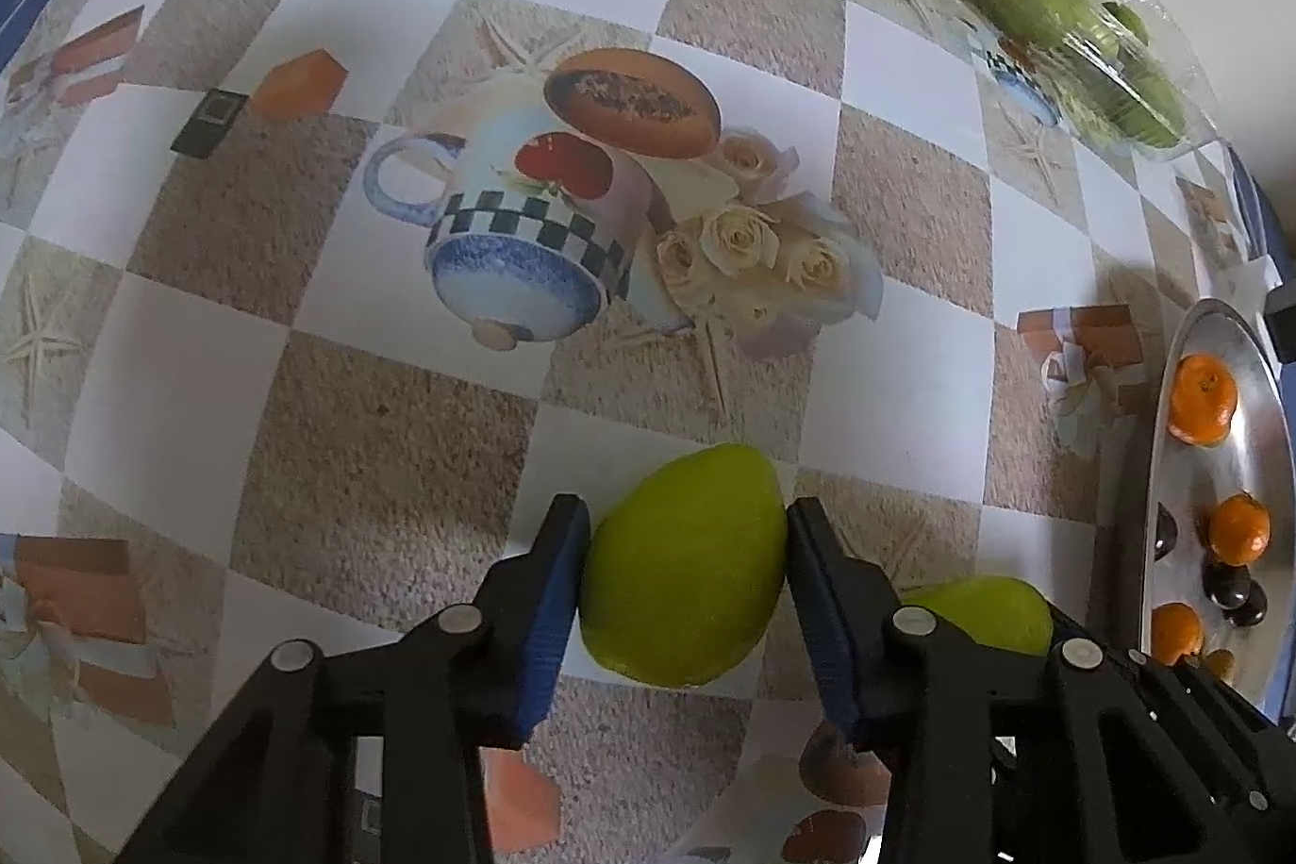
Question: With the gripper camera view in mind, would the green mango at [682, 576] be narrower than 9 cm?
Answer: Yep.

Question: quick one: in the image, would the plastic packet at [1122, 74] go down or up to get to the green mango at [682, 576]?
Answer: Down.

Question: For the green mango at [682, 576], the stationary target, which direction must the plastic packet at [1122, 74] be moved horizontally in the image?
Answer: Left.

